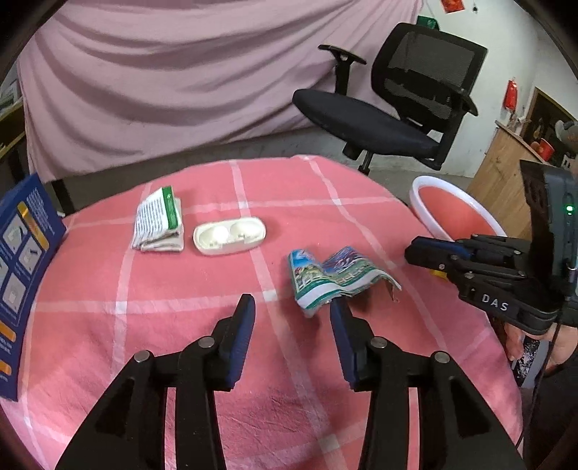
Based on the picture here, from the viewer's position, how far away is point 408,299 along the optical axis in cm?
14.9

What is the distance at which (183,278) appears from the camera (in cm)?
14.0

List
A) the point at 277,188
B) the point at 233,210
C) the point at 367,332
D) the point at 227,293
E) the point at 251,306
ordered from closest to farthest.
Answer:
the point at 367,332 < the point at 251,306 < the point at 227,293 < the point at 233,210 < the point at 277,188

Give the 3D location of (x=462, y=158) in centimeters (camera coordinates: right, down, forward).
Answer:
(177.3, -87.6, 163.7)

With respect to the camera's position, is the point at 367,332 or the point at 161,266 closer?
the point at 367,332

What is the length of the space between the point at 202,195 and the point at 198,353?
0.569 feet

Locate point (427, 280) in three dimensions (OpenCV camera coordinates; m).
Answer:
(0.121, 0.032, 0.166)

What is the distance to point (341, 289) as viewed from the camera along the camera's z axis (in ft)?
0.42

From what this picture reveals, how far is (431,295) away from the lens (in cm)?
15.5

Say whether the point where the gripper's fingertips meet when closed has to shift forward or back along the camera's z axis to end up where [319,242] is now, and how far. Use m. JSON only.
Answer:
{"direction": "forward", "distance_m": 0.057}

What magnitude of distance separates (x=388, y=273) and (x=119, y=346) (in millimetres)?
202

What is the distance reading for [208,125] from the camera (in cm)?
75.8

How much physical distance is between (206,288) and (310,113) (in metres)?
0.63

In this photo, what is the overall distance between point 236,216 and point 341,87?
34.19 inches

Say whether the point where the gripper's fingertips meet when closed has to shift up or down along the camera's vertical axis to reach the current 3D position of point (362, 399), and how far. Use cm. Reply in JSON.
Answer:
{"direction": "down", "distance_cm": 4.9}

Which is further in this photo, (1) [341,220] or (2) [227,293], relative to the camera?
(1) [341,220]

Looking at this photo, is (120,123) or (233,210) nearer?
(233,210)

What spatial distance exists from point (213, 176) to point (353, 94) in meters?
0.98

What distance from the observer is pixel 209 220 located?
0.19 meters

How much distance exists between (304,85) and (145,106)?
2.136 feet

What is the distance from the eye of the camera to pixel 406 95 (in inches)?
25.74

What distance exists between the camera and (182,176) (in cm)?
22.7

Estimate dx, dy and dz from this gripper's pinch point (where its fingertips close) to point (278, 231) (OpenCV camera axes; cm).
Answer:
(-1.0, -4.6, 6.3)

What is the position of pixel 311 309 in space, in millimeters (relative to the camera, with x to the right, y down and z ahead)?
(12, 37, 124)

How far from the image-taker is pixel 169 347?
0.341ft

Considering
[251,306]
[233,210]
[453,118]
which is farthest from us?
[453,118]

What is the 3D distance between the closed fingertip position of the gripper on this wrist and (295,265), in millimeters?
29
